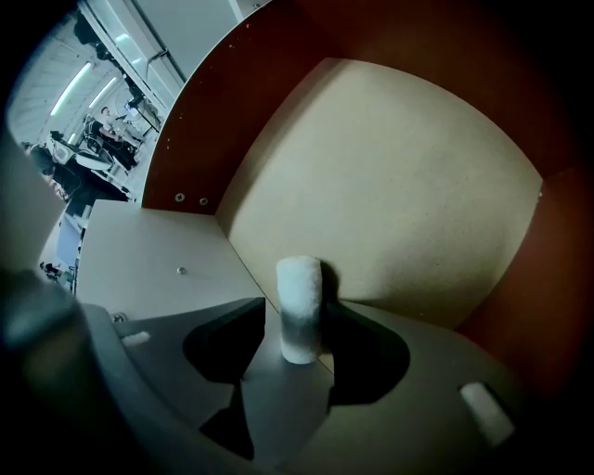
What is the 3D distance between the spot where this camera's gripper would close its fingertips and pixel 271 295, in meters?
0.039

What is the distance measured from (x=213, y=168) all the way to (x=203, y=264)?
0.116m

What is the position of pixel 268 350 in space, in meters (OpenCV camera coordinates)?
(-0.023, 0.101, 0.097)

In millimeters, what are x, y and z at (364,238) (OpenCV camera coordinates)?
(51, 5, 97)

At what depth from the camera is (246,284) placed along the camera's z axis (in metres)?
0.139

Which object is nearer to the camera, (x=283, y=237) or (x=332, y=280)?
(x=332, y=280)

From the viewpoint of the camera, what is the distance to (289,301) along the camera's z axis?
0.091 meters

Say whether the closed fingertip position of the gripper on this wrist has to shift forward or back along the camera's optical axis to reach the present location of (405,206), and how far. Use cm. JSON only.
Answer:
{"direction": "back", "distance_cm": 2.4}

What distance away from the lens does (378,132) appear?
8.9 cm

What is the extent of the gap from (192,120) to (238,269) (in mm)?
166

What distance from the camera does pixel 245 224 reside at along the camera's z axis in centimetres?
15.9

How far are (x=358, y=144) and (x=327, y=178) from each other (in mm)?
39

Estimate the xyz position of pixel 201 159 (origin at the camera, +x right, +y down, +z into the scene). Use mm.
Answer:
(-108, -84, 133)

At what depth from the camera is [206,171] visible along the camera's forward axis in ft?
0.482

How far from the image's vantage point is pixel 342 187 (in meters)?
0.105

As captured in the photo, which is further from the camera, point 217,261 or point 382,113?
point 217,261

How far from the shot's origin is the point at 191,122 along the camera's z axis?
98mm

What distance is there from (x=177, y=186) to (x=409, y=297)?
24.9 cm

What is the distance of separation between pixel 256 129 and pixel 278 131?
0.035 m

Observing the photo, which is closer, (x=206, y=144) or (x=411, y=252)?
(x=411, y=252)

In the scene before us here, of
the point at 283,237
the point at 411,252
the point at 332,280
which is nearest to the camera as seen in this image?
the point at 411,252

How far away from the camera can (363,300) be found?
3.73 inches

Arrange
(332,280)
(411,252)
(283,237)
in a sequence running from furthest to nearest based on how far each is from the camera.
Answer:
(283,237) → (332,280) → (411,252)

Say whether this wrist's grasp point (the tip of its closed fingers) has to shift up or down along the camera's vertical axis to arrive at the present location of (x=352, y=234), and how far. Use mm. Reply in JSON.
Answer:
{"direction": "up", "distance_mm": 51}

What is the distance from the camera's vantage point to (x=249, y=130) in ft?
0.474

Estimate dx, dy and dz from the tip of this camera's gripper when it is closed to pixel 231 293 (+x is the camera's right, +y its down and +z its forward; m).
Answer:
(-0.054, 0.006, 0.013)

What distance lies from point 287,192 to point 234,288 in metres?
0.108
